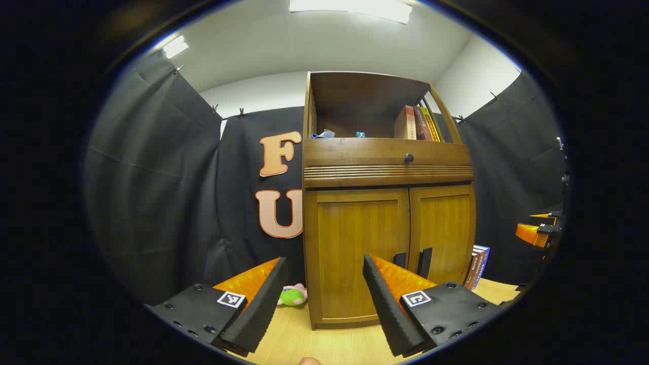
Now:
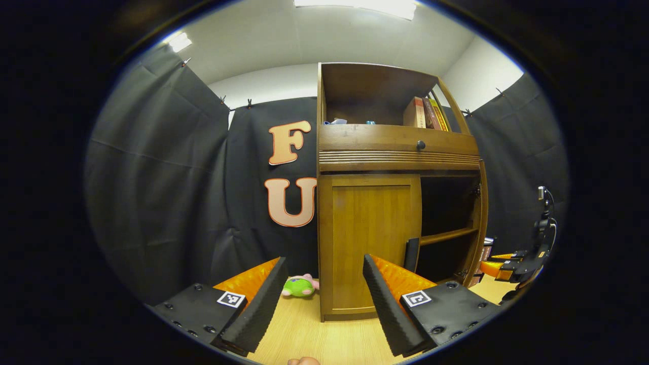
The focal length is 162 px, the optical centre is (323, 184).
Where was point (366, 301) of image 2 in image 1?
[354, 311]
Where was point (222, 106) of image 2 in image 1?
[214, 115]
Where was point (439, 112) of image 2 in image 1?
[430, 120]
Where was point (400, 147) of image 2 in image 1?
[388, 161]
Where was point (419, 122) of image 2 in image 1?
[409, 132]
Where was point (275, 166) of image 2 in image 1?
[266, 177]
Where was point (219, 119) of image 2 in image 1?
[211, 129]
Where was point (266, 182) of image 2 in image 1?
[257, 194]
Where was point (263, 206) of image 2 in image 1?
[254, 217]
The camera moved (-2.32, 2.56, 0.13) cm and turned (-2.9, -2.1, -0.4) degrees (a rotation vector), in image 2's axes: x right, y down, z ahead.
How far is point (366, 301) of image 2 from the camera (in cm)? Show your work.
In image 1: (354, 311)
Lens distortion: too large to triangulate
Depth by eye ≈ 36.4 cm
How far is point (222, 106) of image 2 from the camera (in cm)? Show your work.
In image 1: (214, 115)
Lens distortion: too large to triangulate
Depth by eye ≈ 88.6 cm
